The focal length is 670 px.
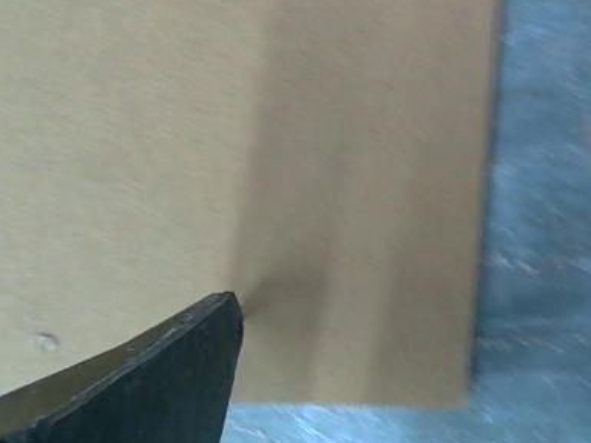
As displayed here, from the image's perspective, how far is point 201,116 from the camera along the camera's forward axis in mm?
171

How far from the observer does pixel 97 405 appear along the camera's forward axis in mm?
92

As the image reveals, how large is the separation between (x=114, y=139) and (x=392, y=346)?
0.085m

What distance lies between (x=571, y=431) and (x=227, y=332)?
0.085 meters

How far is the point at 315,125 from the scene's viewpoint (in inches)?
6.51

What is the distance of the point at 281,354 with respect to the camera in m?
0.168

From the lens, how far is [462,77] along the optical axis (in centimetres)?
15.5

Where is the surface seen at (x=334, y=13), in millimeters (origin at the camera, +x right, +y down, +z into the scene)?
(10, -50, 163)

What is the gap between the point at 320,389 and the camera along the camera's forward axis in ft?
0.569

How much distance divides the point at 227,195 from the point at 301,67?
3.6 centimetres

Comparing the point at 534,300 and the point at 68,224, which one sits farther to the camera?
the point at 68,224

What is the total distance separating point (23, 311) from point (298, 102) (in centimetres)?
8.3

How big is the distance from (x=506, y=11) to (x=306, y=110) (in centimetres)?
5.3

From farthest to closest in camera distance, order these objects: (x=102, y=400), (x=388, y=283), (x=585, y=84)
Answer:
(x=388, y=283)
(x=585, y=84)
(x=102, y=400)

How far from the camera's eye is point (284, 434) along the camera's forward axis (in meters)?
0.192

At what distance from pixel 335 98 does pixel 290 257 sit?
4.0cm

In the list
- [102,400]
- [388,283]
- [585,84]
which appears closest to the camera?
[102,400]

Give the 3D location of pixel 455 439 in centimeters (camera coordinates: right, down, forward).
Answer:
(4.1, 5.6, 16.7)

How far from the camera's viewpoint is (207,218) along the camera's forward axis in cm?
17.0

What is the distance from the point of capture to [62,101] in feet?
0.579

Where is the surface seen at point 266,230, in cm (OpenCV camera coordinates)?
(-0.6, 0.2, 16.3)

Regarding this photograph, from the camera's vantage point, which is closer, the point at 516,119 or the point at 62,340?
the point at 516,119

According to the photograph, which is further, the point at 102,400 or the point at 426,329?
the point at 426,329
